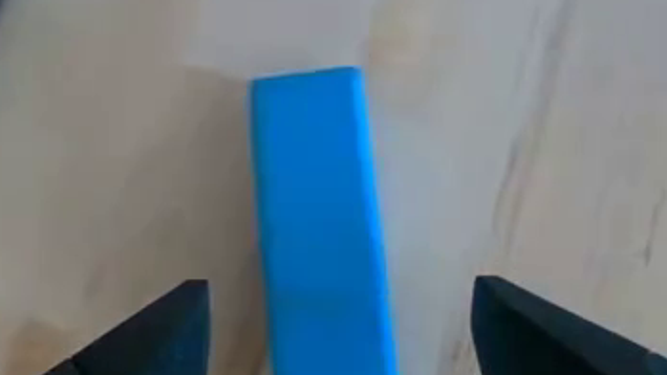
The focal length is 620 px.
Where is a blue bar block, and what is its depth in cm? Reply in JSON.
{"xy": [323, 249], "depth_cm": 13.0}
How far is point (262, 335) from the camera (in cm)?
14.2
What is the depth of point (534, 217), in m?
0.14
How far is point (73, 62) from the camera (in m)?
0.16
